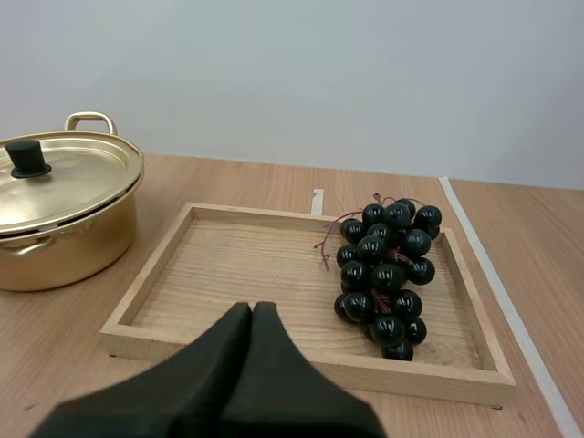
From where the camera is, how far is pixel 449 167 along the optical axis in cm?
46.0

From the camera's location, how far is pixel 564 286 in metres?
0.310

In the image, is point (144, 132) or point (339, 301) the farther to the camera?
point (144, 132)

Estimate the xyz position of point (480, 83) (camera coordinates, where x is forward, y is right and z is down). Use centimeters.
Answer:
(39.6, 21.1, -15.8)

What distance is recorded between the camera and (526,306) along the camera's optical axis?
291mm

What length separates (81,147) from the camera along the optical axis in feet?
1.135

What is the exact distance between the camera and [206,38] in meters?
0.400

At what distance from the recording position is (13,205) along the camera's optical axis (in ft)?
0.828

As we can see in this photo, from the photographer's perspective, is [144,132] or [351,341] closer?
[351,341]

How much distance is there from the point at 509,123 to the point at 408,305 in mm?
316

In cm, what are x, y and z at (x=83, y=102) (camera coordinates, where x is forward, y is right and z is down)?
(46.1, -27.7, -15.8)

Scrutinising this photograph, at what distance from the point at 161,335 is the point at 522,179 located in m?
0.466

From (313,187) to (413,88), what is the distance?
16.4 cm

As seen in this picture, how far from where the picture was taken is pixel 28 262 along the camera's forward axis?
0.249 metres

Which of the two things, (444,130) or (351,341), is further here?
(444,130)

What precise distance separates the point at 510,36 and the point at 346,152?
213 mm

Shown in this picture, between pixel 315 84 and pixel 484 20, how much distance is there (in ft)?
0.612

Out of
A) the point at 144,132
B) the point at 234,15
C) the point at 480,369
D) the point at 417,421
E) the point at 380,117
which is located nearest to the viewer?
the point at 417,421

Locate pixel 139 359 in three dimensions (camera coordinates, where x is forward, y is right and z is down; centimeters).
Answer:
(23.8, -10.5, 9.3)

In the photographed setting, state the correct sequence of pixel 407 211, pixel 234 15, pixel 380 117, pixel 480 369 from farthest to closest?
pixel 380 117 > pixel 234 15 > pixel 407 211 > pixel 480 369

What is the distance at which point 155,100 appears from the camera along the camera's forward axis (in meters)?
0.449

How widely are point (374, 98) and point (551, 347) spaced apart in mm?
304

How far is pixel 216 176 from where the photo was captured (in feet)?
1.471
